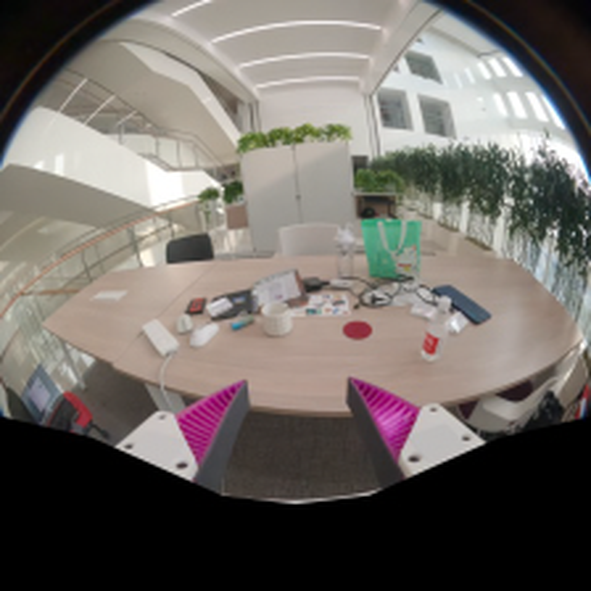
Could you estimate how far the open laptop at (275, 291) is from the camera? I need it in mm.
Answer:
908 mm
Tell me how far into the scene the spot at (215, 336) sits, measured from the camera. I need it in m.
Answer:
0.714 m
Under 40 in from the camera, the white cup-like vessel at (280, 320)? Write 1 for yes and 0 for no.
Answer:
1
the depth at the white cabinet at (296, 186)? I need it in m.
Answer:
2.870 m
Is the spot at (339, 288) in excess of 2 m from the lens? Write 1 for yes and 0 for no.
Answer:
0
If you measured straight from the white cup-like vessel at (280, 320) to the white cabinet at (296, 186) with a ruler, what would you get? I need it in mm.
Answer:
2685 mm
